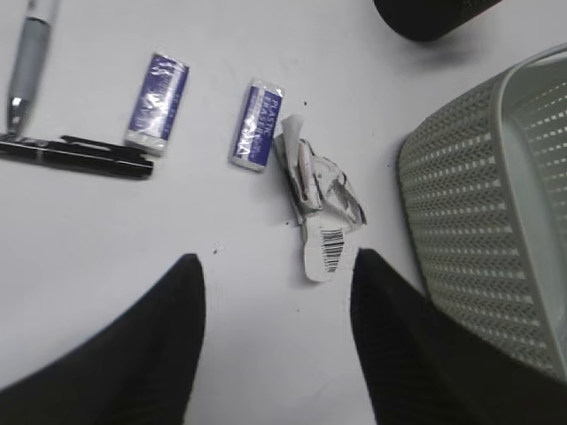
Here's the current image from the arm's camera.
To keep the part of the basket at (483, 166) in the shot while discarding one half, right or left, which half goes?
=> left
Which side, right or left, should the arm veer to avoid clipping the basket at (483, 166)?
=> left
